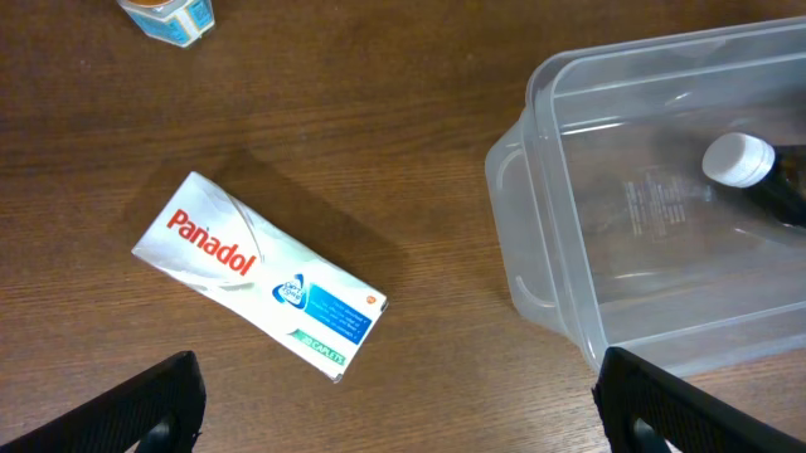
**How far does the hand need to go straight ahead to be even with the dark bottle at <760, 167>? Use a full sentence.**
To be level with the dark bottle at <760, 167>, the gripper must still advance 6.3 in.

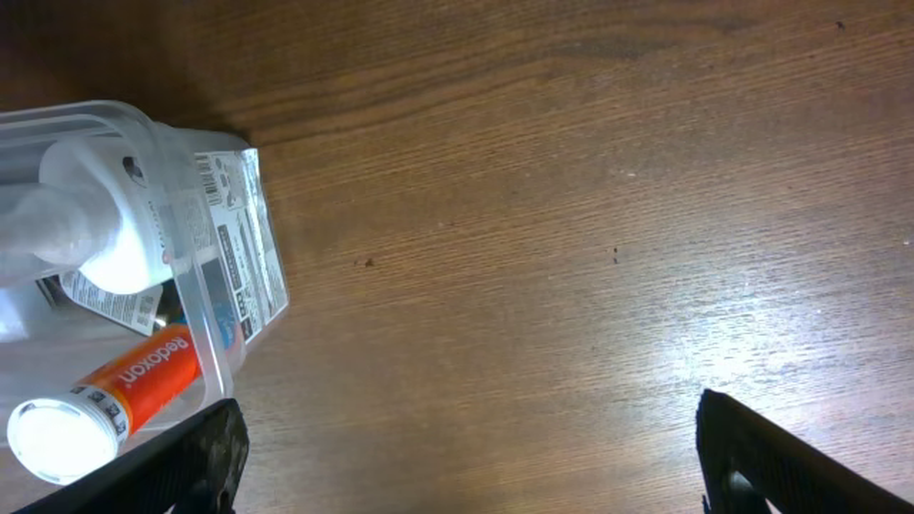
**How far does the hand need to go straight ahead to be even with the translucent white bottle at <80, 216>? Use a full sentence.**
To be level with the translucent white bottle at <80, 216>, the gripper must still advance 3.0 in.

